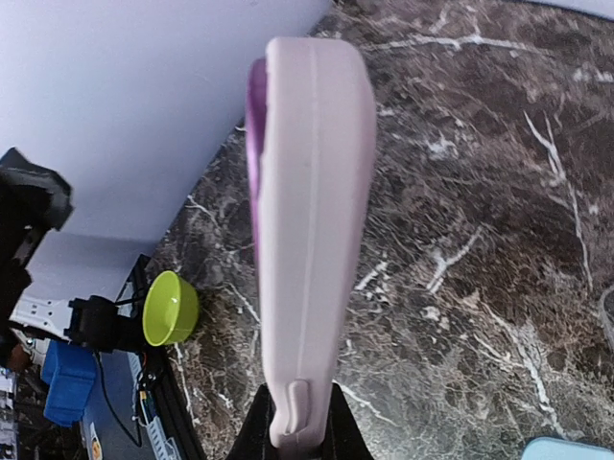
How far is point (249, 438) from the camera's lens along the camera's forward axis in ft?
0.20

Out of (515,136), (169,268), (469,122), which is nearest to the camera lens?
(515,136)

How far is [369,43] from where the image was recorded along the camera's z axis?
42.7 cm

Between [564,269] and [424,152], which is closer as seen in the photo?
[564,269]

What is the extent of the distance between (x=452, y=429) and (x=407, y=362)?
6.9 cm

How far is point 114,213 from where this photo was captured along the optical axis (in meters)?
0.61

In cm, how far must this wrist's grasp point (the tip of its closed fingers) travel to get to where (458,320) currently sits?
18.9

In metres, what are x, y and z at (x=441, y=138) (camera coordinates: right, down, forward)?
(0.144, -0.092, 0.300)

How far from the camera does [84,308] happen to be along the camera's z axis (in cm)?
43.5

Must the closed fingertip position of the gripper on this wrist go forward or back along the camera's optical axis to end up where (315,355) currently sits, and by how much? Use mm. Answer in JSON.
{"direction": "back", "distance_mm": 39}

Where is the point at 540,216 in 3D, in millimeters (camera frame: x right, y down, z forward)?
(193, -12, 213)

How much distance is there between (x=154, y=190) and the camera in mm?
628

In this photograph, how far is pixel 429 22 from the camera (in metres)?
0.36

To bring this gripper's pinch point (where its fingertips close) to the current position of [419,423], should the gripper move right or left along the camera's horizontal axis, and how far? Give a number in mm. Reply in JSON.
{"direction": "right", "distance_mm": 96}

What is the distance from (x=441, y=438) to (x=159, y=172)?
0.63 m

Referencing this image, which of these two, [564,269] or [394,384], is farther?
[394,384]

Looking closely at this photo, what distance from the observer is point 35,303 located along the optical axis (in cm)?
39.1

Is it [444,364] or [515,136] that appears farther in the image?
[515,136]

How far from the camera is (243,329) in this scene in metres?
0.39

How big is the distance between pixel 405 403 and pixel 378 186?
0.21m

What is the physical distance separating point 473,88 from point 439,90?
40mm

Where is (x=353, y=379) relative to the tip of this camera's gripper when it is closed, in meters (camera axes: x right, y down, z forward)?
(0.049, 0.082, 0.179)

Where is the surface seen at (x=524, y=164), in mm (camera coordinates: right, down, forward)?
(196, -57, 235)

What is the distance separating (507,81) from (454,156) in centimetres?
10.6

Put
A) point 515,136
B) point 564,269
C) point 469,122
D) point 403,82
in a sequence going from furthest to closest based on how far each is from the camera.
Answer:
point 403,82, point 469,122, point 515,136, point 564,269

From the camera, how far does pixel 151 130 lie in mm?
566

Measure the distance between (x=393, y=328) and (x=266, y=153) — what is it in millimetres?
258
